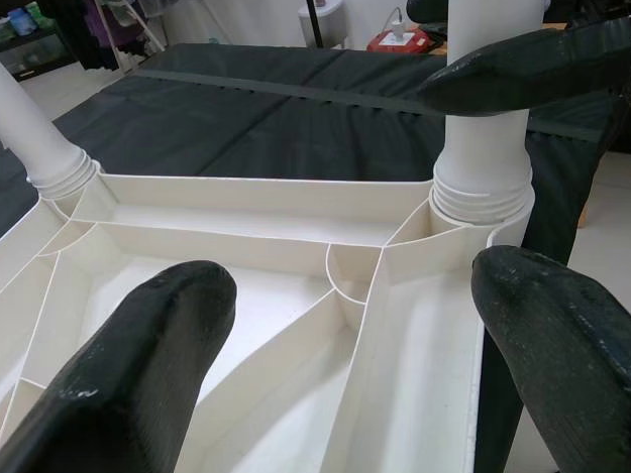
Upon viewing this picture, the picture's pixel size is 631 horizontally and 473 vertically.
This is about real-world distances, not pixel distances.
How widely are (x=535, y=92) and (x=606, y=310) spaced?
4.17 inches

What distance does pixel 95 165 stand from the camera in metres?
0.35

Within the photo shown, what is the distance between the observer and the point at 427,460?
163 millimetres

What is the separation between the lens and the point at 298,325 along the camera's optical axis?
0.639 ft

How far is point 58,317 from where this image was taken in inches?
10.11

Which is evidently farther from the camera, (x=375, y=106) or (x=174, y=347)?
(x=375, y=106)

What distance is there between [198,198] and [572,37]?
0.826ft

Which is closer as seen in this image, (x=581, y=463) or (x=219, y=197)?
(x=581, y=463)

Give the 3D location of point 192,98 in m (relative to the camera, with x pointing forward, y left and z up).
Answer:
(0.505, 0.151, 0.171)

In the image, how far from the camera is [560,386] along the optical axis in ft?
0.22

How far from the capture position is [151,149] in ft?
1.43

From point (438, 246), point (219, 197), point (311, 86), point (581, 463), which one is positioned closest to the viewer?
point (581, 463)

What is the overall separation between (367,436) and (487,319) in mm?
108

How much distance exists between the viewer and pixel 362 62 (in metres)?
0.45

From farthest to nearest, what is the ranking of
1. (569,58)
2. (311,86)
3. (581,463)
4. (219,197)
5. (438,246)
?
(311,86) → (219,197) → (438,246) → (569,58) → (581,463)

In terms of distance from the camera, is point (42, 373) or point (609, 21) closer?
point (609, 21)

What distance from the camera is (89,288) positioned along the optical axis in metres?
0.29

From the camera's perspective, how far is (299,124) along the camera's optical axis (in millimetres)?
400

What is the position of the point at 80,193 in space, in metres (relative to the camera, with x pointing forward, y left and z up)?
(0.331, 0.189, 0.035)

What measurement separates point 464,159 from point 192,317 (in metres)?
0.16

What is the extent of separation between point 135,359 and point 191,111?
0.47 metres

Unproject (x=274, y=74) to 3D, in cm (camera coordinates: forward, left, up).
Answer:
(49.1, 4.8, 19.6)

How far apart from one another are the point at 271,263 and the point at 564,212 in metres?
0.18
